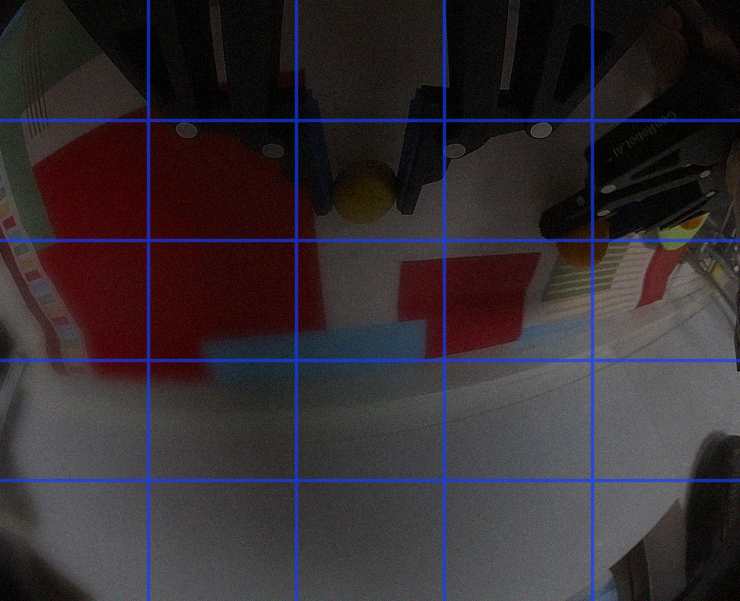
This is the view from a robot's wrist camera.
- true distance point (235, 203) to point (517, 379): 23.9 cm
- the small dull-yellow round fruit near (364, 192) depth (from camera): 10.2 cm
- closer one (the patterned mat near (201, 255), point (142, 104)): point (142, 104)
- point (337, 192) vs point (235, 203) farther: point (235, 203)
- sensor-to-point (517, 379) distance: 21.8 cm
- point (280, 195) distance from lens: 12.7 cm
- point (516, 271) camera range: 18.8 cm
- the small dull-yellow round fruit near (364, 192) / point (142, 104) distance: 11.1 cm
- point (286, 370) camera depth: 20.1 cm
